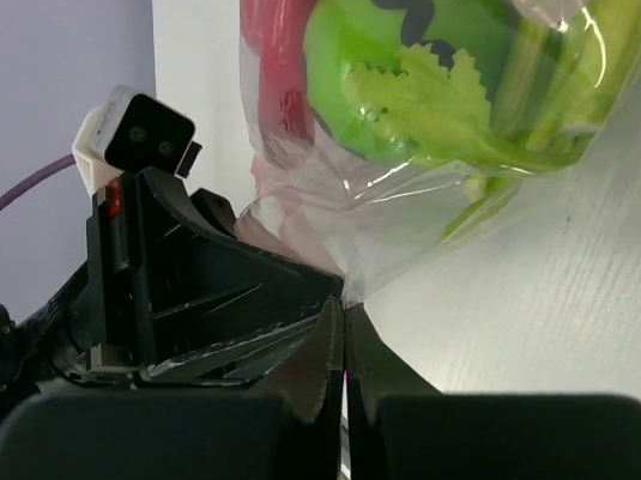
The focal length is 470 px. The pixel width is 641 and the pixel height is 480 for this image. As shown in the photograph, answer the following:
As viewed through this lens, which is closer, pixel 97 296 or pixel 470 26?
pixel 470 26

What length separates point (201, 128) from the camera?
486 millimetres

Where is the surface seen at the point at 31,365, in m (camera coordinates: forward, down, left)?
(0.232, 0.061, 0.139)

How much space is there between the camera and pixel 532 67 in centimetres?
13.9

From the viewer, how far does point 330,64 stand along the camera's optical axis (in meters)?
0.166

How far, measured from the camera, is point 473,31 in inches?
5.61

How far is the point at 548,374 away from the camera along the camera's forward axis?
20.9cm

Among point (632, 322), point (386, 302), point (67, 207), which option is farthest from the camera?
point (67, 207)

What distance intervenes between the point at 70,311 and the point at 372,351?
178 mm

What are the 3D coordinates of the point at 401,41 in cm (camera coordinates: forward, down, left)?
(15.1, -6.4, -2.6)

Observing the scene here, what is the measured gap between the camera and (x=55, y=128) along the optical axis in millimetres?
589

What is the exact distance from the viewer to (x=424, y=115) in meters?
0.154

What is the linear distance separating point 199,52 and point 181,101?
0.073m

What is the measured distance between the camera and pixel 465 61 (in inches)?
5.71

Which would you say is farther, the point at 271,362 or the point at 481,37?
the point at 271,362

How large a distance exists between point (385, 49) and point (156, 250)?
0.122 m

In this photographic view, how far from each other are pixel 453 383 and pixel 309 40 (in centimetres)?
19.4

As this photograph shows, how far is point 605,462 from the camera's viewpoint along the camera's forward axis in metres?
0.030

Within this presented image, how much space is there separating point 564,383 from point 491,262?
0.210ft

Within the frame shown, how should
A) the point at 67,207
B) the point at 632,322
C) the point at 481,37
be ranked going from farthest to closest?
the point at 67,207 > the point at 632,322 > the point at 481,37

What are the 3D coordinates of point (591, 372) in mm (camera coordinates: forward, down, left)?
(192, 57, -116)

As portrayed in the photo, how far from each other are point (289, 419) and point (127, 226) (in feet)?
0.601

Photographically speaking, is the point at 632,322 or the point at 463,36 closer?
the point at 463,36
